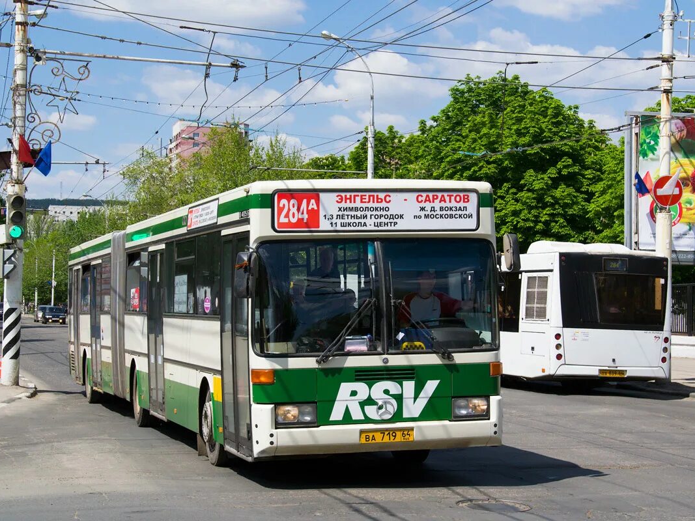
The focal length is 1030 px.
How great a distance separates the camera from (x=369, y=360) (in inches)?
370

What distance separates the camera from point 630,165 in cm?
2908

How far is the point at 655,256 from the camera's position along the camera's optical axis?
20981 mm

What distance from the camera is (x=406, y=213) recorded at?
981 cm

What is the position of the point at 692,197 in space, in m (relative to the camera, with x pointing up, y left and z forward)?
(1.91, -10.46, 31.48)

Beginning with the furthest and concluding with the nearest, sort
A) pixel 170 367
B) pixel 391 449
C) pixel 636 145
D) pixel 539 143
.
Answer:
pixel 539 143 → pixel 636 145 → pixel 170 367 → pixel 391 449

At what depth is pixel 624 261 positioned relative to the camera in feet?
67.8

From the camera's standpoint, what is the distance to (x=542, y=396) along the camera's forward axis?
68.4 ft

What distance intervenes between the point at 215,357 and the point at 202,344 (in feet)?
2.02

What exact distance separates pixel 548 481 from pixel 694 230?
2331cm

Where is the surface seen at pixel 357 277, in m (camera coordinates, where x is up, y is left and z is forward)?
(-0.16, -0.09, 9.52)

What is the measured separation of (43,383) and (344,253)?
633 inches

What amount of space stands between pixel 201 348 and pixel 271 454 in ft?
7.97

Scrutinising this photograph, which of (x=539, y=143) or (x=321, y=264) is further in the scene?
(x=539, y=143)

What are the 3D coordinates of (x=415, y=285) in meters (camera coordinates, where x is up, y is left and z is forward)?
(-0.23, -0.63, 9.58)

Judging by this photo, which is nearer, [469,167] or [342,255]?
[342,255]

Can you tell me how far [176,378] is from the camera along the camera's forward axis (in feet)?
41.1

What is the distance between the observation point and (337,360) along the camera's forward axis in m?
9.34

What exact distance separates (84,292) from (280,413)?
37.9 feet

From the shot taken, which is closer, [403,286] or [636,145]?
[403,286]

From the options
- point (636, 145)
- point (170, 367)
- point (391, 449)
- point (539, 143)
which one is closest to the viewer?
point (391, 449)

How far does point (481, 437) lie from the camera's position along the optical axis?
9597mm

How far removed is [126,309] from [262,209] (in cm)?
686
